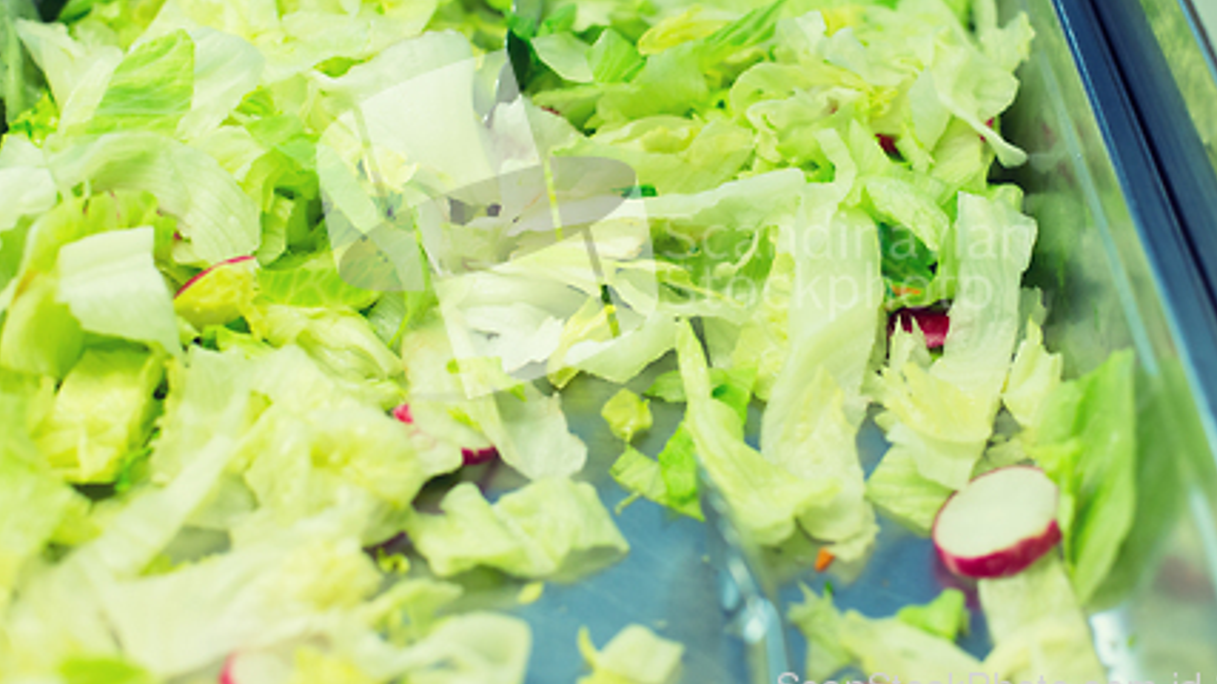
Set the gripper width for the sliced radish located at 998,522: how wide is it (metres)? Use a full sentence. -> The breadth of the sliced radish located at 998,522 is about 0.03 m.
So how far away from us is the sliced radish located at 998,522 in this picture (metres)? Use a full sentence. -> The sliced radish located at 998,522 sits 0.25 m from the camera.
